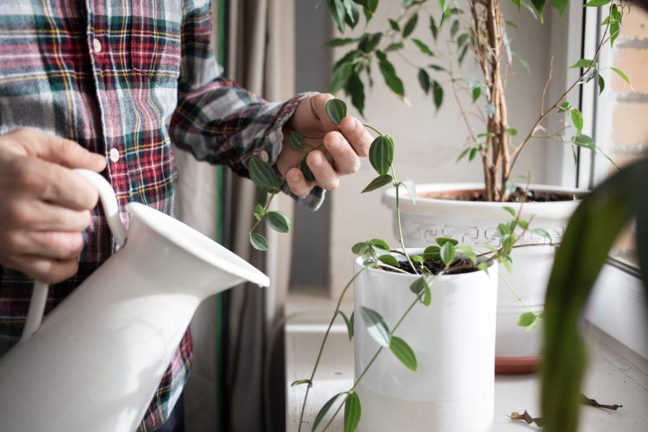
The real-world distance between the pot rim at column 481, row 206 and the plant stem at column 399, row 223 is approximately 8.2 inches.
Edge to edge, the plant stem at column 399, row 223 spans 0.1 inches.
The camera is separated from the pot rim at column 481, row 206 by 37.6 inches.
